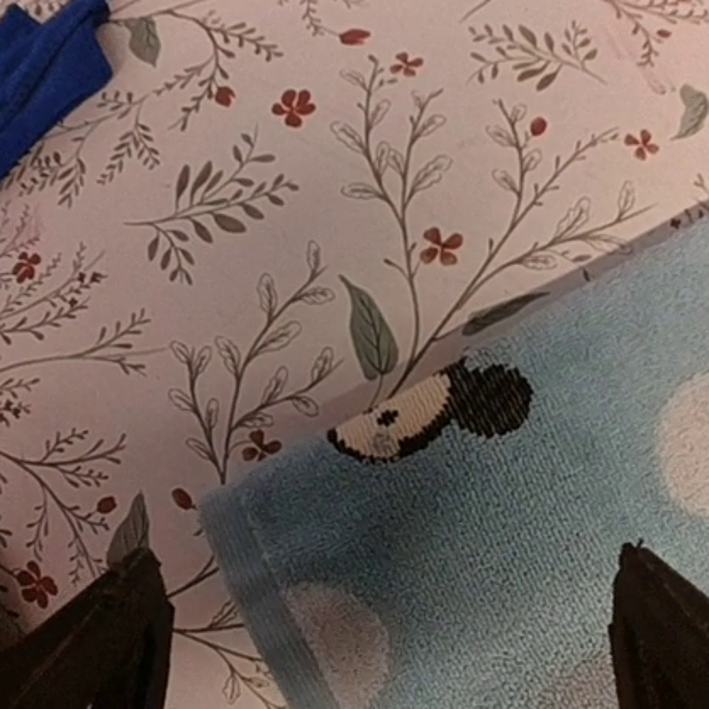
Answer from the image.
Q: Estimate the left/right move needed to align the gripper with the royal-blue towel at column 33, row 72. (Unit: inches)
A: 6.2 in left.
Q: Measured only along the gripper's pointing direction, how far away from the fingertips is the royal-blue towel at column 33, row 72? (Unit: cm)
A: 16.7 cm.
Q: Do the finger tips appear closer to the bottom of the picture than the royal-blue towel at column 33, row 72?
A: Yes.
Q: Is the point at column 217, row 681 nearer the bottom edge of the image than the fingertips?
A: Yes.
